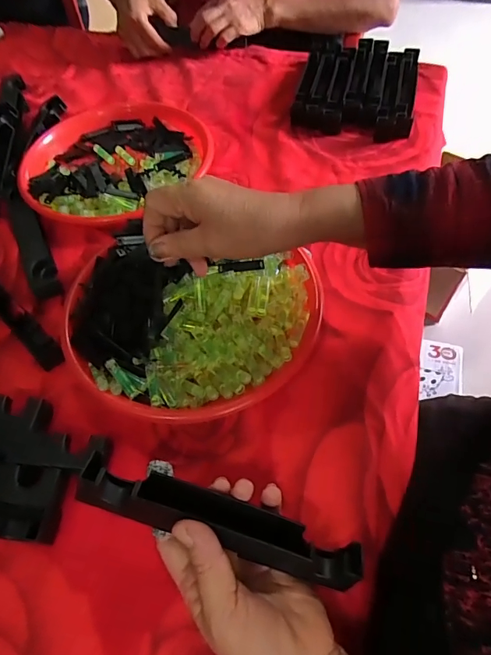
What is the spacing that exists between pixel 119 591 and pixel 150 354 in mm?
189

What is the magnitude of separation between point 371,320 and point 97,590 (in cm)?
33.4

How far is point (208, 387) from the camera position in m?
0.382

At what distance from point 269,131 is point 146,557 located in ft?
1.825

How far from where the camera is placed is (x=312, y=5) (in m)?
0.753

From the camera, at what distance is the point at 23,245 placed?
529 millimetres

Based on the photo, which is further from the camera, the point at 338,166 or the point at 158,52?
the point at 158,52

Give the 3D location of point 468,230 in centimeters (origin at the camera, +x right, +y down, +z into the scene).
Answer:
(16.9, -7.3, 32.8)

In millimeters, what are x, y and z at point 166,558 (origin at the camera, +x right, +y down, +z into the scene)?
(-56, 163, 306)

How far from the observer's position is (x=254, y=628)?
0.256 meters

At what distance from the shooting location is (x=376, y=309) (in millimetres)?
448

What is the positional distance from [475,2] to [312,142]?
2.365 metres

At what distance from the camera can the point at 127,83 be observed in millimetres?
726

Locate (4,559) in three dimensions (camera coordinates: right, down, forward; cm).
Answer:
(-19.1, 18.3, 34.3)

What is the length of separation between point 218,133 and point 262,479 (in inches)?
19.39

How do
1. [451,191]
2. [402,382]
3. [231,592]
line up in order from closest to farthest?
[231,592] < [451,191] < [402,382]

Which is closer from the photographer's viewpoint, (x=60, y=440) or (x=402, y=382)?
(x=60, y=440)

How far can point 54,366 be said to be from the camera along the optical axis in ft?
1.407

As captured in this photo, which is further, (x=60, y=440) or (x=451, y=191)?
(x=60, y=440)

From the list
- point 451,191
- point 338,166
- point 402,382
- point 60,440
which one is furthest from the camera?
point 338,166

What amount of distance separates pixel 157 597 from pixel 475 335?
3.075ft

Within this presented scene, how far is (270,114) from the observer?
647 millimetres

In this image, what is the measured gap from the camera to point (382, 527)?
0.346 m
